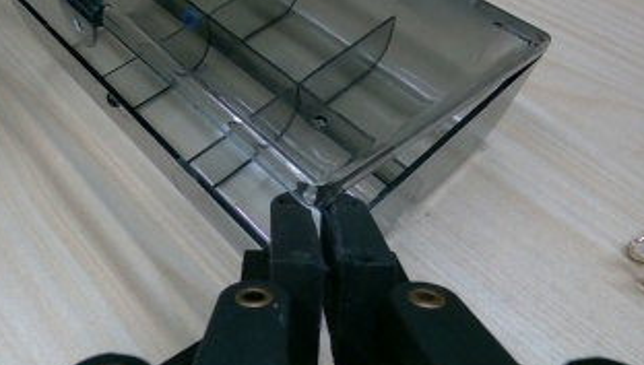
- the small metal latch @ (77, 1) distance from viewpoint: 16.2 cm
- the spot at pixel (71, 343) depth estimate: 14.4 cm
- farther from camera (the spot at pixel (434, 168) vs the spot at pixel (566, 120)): the spot at pixel (566, 120)
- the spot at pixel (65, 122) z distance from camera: 19.4 cm
